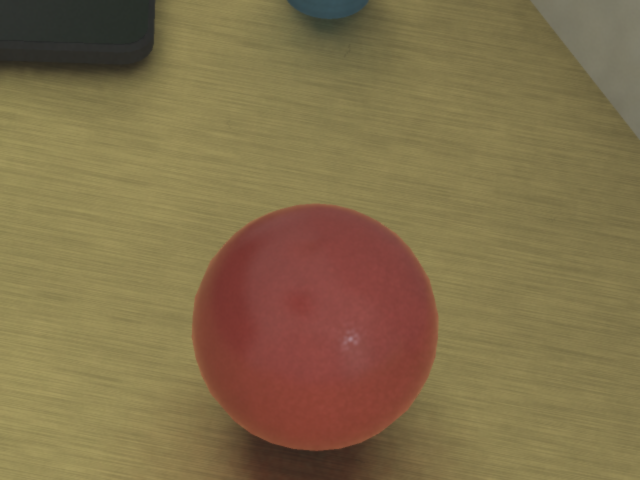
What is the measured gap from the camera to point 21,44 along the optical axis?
881 millimetres

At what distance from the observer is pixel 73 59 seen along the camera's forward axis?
88.5cm

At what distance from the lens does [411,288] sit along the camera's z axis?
29.75 inches

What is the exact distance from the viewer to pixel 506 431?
0.797 m

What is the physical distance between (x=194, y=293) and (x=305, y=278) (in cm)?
8.8

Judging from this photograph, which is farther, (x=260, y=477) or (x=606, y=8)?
(x=606, y=8)

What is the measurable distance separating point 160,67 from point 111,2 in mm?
27

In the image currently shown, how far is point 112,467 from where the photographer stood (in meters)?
0.779

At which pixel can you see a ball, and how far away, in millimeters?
(315, 327), 741 millimeters

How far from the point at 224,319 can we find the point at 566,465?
109 millimetres

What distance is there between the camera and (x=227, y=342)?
0.750 m

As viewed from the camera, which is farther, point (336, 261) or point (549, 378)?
point (549, 378)

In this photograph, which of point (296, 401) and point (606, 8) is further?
point (606, 8)

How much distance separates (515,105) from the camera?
2.910ft

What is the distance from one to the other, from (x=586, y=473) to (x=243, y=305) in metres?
0.112

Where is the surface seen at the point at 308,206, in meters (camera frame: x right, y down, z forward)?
(-0.003, -0.009, 0.768)

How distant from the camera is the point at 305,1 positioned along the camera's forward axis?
90.6 centimetres

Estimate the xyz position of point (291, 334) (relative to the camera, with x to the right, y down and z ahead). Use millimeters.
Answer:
(-7, 24, 742)
